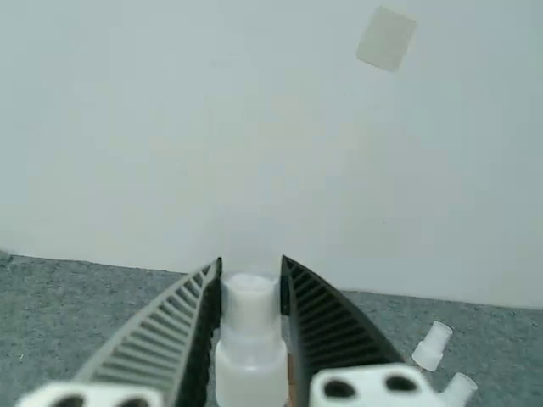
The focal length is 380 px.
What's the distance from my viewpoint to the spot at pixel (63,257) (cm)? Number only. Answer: 52.5
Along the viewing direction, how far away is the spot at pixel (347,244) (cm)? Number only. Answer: 56.8
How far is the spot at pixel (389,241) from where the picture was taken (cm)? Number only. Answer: 57.1
